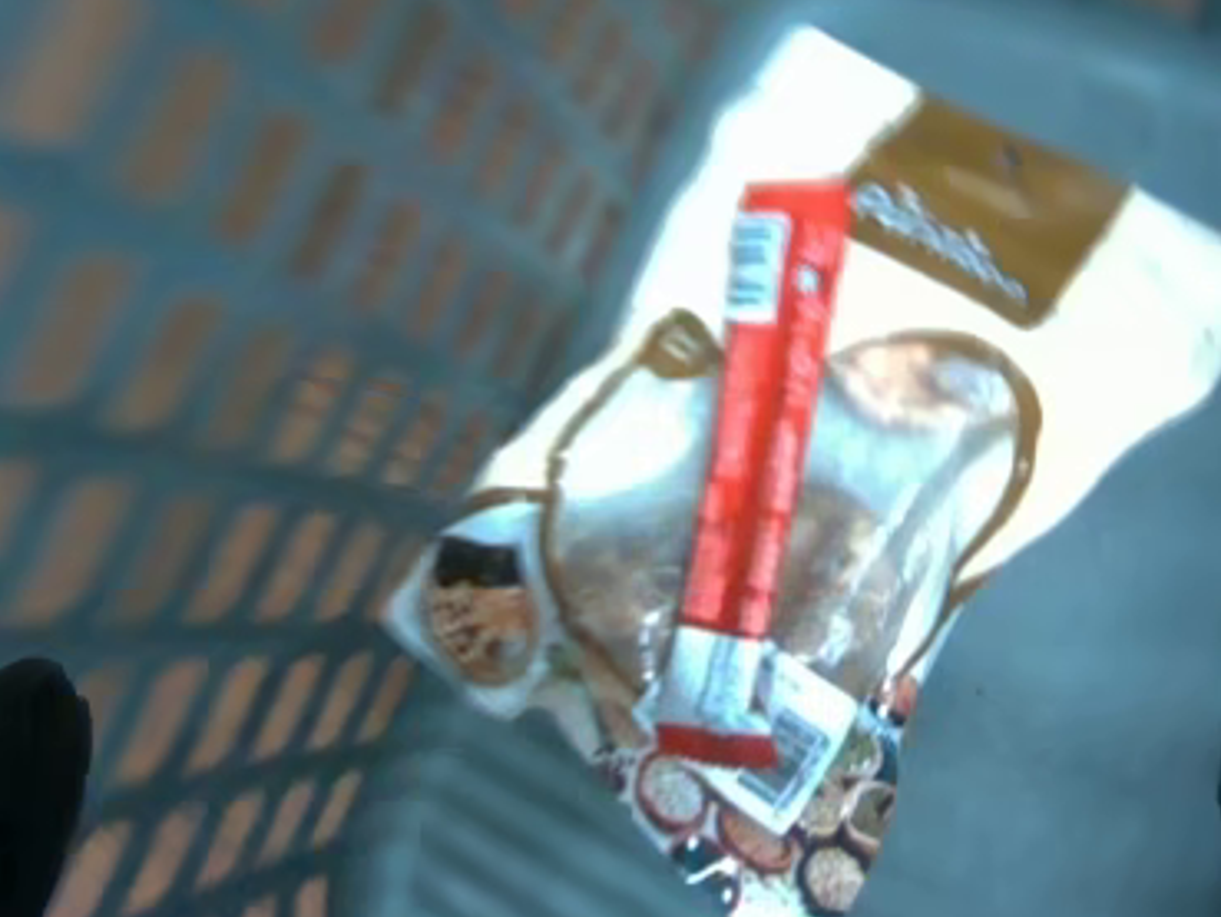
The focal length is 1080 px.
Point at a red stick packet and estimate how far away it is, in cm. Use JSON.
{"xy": [789, 220], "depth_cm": 30.3}
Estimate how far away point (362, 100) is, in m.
0.215
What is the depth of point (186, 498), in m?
0.212
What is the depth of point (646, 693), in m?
0.275
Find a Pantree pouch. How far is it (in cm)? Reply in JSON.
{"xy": [1047, 306], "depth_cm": 29.6}
